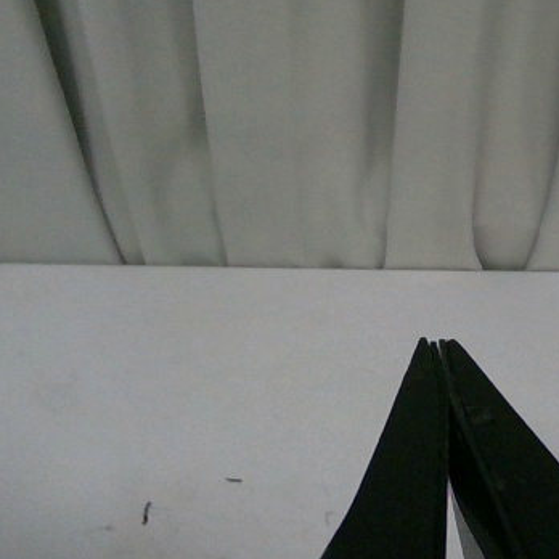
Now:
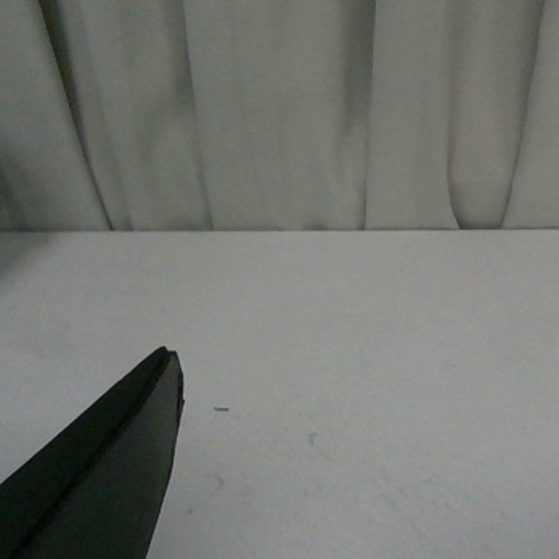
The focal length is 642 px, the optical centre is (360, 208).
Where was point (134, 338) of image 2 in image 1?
[145, 391]
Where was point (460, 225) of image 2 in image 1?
[483, 266]
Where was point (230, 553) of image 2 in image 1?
out of view
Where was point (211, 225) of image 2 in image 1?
[225, 261]
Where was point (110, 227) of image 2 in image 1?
[121, 260]
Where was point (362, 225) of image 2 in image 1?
[381, 264]
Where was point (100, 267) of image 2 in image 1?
[108, 304]
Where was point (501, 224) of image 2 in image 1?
[527, 265]
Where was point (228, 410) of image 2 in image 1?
[241, 481]
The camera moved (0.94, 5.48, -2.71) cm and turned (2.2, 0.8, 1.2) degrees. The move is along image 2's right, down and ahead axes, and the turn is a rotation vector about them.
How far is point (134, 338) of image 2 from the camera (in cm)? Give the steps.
In image 1: (145, 391)
Lens distortion: small
Corrected for the turn = (145, 391) rotated by (-2.2, -0.8, -1.2) degrees = (137, 424)
Parallax in y = 424 - 338 = 86 px
Pixels from centre = 424 - 208 = 216 px
Depth = (focal length * move down - pixels from centre * move ahead) / parallax = (642 * 5.48 - 216 * (-2.71)) / 86 = (3518.16 - (-585.36)) / 86 = 4103.52 / 86 = 47.7 cm
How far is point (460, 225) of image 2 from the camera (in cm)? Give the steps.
In image 1: (483, 266)
Lens distortion: small
Corrected for the turn = (483, 266) rotated by (-2.2, -0.8, -1.2) degrees = (476, 288)
Parallax in y = 288 - 225 = 63 px
Pixels from centre = 288 - 208 = 80 px
Depth = (focal length * move down - pixels from centre * move ahead) / parallax = (642 * 5.48 - 80 * (-2.71)) / 63 = (3518.16 - (-216.8)) / 63 = 3734.96 / 63 = 59.3 cm
